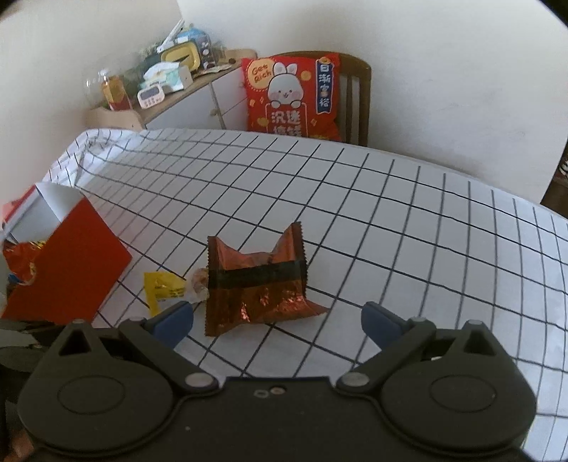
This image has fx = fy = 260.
Tell me how far into the scene the red rabbit cushion at pixel x=294, y=96 sits, measured from the camera. Roughly is fine. Say it as you would aloud.
seventy-nine centimetres
Can you measure the yellow packet at pixel x=161, y=288 to the red rabbit cushion at pixel x=294, y=96? Roughly is fine. Say it as you would aloud.
eighty centimetres
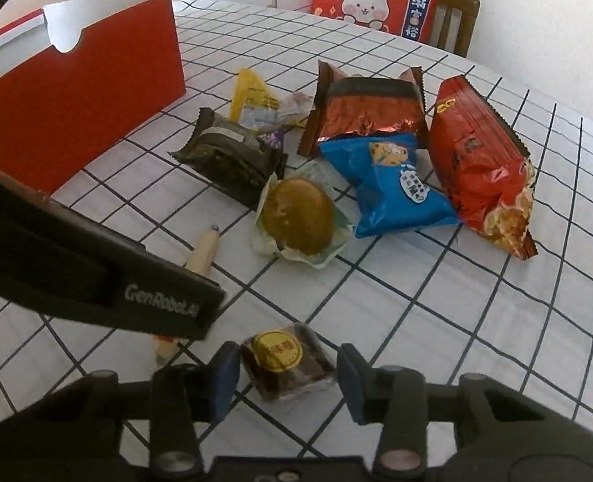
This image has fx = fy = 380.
Tell me how far into the scene the yellow label at pixel x=288, y=359 sits, measured from the camera. Roughly is fine. Say it as you would aloud.
thirteen centimetres
Can you measure the surface at x=453, y=257 to the yellow label at pixel x=288, y=359? Roughly is fine. Say it as you would aloud.
thirteen centimetres
